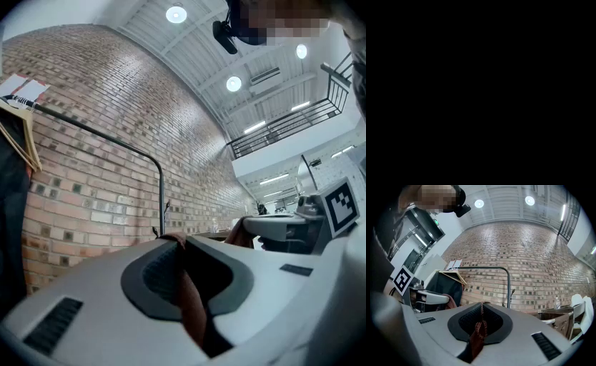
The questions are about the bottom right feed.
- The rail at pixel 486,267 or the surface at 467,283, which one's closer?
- Between the surface at 467,283 and the rail at pixel 486,267, the one more in the foreground is the rail at pixel 486,267.
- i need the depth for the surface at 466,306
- In this image, the depth of the surface at 466,306 is roughly 0.088 meters.
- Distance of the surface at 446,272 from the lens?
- The depth of the surface at 446,272 is 0.662 meters.
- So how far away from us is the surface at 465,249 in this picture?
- The surface at 465,249 is at a depth of 1.430 meters.
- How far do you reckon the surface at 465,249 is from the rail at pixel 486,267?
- The Euclidean distance from the surface at 465,249 to the rail at pixel 486,267 measures 1.172 meters.
